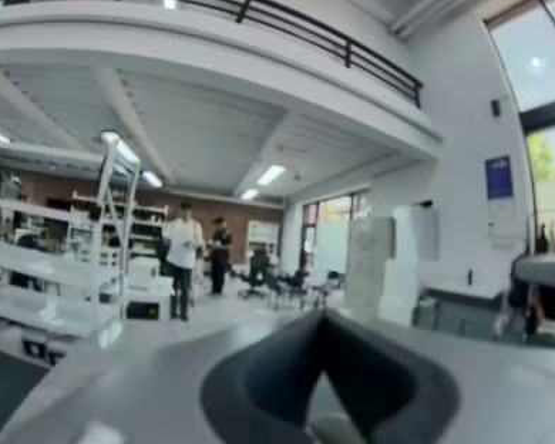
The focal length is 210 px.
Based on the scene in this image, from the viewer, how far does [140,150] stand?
3636 mm

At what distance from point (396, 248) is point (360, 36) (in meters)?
3.063

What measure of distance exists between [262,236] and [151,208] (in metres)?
3.170

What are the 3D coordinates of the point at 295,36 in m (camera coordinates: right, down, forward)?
(0.108, -1.966, 1.805)

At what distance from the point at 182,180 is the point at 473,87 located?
21.262 feet

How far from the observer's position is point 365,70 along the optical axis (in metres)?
2.067

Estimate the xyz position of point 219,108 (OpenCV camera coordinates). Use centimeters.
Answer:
(-72.7, -133.2, 237.3)

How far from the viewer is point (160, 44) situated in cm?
126.3

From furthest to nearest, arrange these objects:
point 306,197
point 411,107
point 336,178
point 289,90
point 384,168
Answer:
point 306,197
point 336,178
point 384,168
point 411,107
point 289,90

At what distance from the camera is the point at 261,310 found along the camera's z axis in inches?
155.07

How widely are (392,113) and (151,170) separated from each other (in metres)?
5.187

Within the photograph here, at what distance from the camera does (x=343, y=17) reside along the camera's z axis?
2.172 m

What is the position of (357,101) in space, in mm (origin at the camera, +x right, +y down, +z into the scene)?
(749, -1175, 1781)

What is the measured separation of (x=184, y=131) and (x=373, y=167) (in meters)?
3.127

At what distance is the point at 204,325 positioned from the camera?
39.31 inches

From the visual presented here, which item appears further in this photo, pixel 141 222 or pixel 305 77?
pixel 141 222

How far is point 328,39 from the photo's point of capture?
1933 mm

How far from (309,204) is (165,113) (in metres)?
3.820

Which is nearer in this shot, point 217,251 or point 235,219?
point 217,251

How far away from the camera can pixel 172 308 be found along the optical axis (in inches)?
125.20

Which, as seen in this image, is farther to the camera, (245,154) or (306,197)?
(306,197)

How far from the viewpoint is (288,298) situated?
4.857 meters

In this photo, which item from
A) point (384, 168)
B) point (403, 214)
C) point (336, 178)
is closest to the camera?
point (403, 214)
